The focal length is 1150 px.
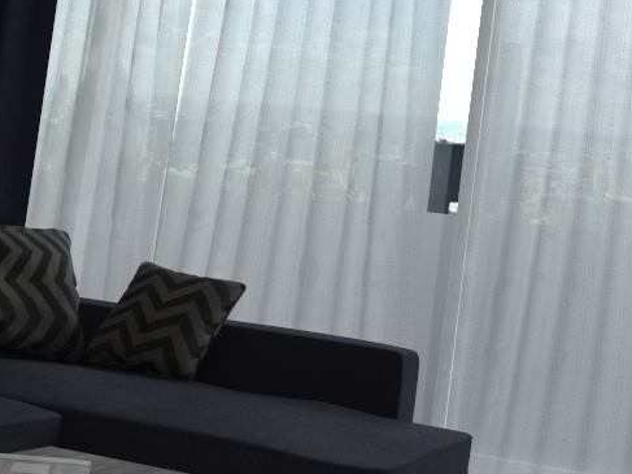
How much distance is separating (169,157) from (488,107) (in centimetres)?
134

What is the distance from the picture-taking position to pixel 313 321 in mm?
4403

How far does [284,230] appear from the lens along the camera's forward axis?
4467mm

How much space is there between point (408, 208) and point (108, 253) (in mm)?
1261

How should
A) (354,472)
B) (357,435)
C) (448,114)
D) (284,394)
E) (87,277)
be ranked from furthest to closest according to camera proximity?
(87,277) > (448,114) > (284,394) > (357,435) > (354,472)

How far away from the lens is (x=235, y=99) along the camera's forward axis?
4628 mm

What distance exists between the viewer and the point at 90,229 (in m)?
4.78

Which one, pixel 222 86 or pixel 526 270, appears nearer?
pixel 526 270

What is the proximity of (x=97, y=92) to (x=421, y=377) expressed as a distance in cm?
180

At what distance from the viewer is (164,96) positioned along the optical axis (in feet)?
15.5

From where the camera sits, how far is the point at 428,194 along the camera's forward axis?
4.25 meters

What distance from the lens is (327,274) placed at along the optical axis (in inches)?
174

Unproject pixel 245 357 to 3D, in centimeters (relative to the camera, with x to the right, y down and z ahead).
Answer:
(-22, 38, 377)

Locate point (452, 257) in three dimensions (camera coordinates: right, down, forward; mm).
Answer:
(509, 77, 4281)

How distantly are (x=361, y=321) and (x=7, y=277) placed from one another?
1266 mm

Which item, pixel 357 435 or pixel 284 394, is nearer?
pixel 357 435

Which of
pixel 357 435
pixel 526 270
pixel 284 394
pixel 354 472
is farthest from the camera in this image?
pixel 526 270

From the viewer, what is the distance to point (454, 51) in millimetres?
4359

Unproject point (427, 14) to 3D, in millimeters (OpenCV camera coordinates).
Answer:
(425, -848, 4315)

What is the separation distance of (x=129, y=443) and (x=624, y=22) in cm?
226

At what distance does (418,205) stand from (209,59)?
3.60 feet

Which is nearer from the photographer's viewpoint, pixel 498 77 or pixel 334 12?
pixel 498 77

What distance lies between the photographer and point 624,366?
12.9 ft
